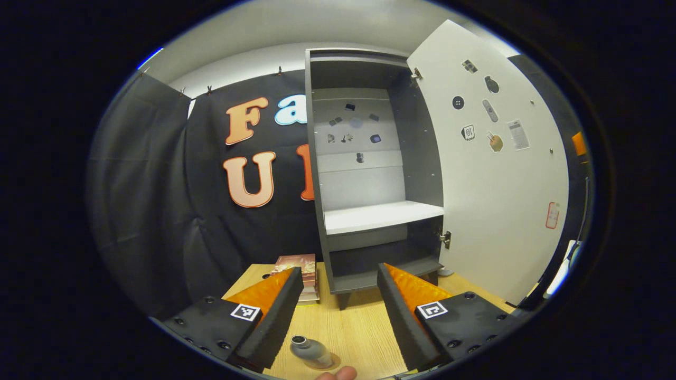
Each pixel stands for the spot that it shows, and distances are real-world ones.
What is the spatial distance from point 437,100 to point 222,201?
1.122 meters

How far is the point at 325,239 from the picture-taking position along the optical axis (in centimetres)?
35.2

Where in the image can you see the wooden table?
[349,321]

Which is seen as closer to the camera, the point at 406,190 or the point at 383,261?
the point at 383,261

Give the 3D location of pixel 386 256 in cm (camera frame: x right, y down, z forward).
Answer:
(16.6, 24.5, 51.0)

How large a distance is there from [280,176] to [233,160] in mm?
301

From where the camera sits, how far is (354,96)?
651 mm

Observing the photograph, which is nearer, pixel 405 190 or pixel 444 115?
pixel 444 115

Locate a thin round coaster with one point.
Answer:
(335,365)

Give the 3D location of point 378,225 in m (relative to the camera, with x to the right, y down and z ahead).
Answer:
(0.095, 0.086, 0.369)

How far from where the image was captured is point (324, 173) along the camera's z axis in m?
0.644

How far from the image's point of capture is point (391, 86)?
0.616 m

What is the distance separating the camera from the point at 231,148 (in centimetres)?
78.6

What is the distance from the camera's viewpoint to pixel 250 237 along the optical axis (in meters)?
0.842

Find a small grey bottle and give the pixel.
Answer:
(310,350)

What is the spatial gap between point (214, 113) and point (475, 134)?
4.215ft

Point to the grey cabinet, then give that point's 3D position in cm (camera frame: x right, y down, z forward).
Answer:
[370,159], at (13.7, -14.9, 65.8)

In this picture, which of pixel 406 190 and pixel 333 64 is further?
pixel 406 190

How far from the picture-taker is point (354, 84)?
62.4cm

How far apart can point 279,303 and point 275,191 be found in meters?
0.792

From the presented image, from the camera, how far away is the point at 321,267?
738 millimetres
